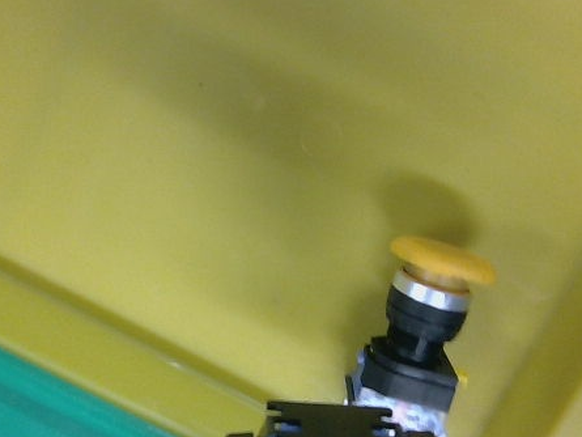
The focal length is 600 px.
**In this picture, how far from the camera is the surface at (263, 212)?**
23.6cm

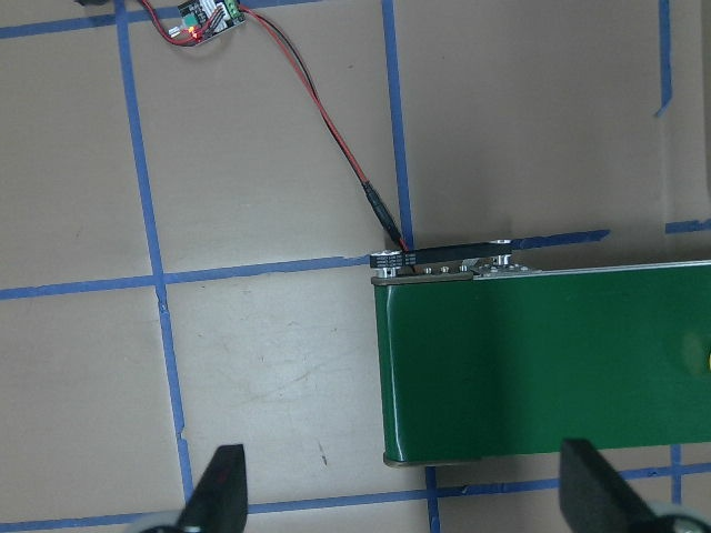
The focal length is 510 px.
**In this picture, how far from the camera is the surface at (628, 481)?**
50.9cm

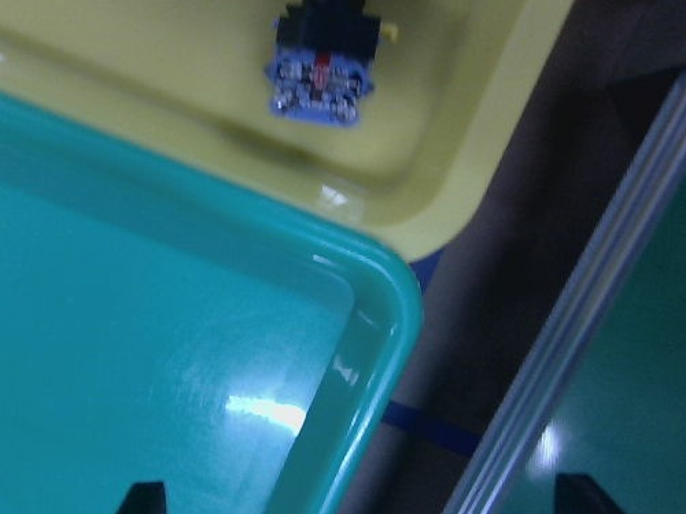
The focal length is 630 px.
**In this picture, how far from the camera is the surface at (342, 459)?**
23.0cm

